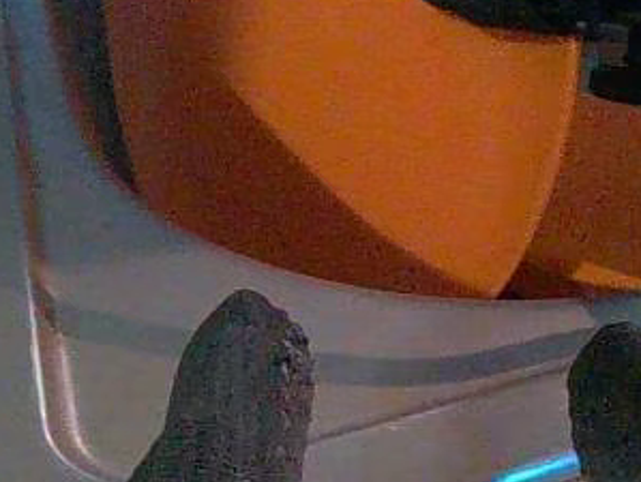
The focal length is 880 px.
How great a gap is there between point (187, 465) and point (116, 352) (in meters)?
0.089

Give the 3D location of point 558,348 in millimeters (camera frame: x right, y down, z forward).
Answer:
(43, 20, 153)

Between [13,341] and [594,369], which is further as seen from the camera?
[13,341]

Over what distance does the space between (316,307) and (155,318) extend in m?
0.030

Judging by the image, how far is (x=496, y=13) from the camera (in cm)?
22.7

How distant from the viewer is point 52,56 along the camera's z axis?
249mm

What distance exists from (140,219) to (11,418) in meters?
0.057

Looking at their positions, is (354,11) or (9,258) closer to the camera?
(9,258)

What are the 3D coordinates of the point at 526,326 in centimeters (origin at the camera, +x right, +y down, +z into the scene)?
(3.8, 1.6, 15.7)

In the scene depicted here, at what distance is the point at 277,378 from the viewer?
0.090 m

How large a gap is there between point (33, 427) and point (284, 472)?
7.5 cm

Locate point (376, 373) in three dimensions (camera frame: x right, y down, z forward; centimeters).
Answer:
(1.0, 2.4, 14.9)

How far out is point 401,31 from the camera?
9.91 inches

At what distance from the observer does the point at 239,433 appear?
7.5cm

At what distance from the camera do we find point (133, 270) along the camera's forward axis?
0.568 ft

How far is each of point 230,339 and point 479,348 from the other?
7.0 centimetres

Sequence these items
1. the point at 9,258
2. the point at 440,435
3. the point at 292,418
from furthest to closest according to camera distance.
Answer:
the point at 9,258
the point at 440,435
the point at 292,418

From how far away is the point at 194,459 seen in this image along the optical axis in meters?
0.071

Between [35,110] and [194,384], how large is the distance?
15.9 centimetres

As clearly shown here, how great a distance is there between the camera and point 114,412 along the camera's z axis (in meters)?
0.144

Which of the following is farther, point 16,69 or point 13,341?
point 16,69

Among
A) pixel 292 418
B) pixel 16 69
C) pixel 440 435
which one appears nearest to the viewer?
pixel 292 418

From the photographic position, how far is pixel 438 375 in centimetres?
14.8
